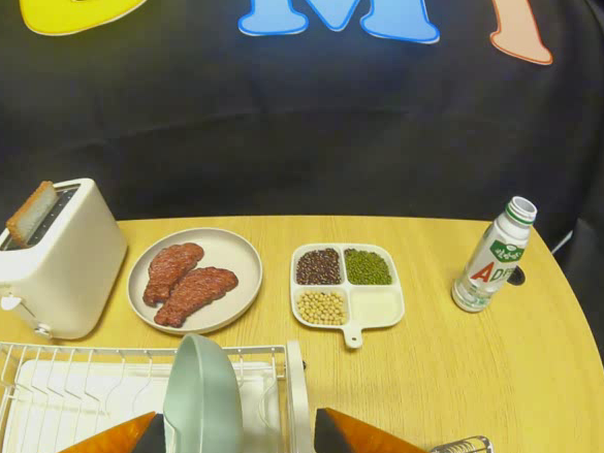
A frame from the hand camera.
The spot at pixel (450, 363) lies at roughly 14.7 inches from the camera.
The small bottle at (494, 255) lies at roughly 14.8 inches from the camera.
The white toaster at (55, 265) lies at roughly 12.6 inches from the camera.
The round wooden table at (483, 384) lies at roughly 13.6 inches from the camera.
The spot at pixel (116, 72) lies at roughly 18.0 inches from the camera.
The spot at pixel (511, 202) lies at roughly 14.1 inches from the camera.
